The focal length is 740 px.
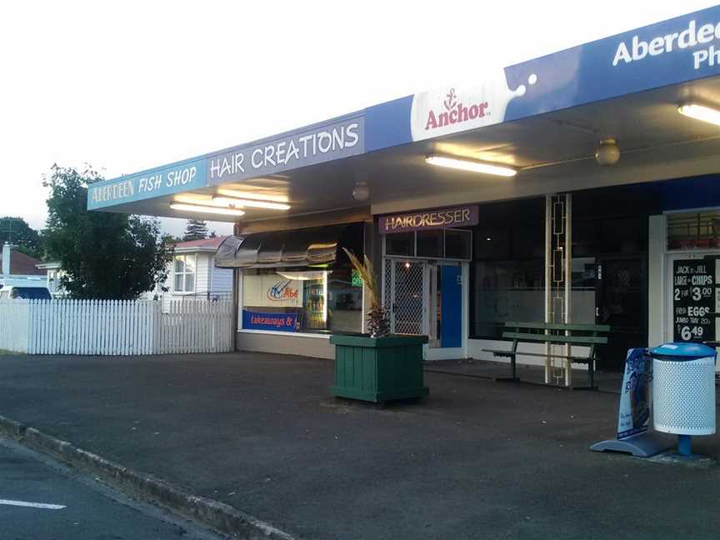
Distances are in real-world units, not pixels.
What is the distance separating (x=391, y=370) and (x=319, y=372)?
14.4 feet

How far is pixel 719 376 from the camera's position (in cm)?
1209

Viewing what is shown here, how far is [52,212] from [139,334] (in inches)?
185

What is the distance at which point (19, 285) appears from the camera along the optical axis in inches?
1183

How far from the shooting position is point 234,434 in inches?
340

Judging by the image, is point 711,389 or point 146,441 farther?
point 146,441

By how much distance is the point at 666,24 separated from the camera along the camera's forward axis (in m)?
7.32

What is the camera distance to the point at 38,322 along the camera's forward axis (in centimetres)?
1809

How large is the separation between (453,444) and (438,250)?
29.4 ft

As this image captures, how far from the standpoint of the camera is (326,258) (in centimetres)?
1653

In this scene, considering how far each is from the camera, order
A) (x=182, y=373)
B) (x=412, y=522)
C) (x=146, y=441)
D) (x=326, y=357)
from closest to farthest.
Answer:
1. (x=412, y=522)
2. (x=146, y=441)
3. (x=182, y=373)
4. (x=326, y=357)

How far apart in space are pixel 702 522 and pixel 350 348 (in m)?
5.86

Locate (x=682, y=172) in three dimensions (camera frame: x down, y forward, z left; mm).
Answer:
(-1513, 11547, -5033)

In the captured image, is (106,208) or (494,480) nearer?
(494,480)

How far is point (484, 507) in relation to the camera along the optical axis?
5754 mm

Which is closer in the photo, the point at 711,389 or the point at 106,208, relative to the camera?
the point at 711,389

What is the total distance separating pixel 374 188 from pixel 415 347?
4.92 m

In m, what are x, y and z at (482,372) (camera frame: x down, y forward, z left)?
(2.01, 14.59, -2.42)

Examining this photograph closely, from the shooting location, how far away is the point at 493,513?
561cm

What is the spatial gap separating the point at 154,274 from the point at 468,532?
1767cm

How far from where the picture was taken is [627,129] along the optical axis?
32.2 ft

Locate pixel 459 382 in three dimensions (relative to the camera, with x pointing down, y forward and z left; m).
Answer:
(1.97, 13.03, -1.75)

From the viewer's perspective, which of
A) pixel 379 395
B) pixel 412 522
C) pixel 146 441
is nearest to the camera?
pixel 412 522
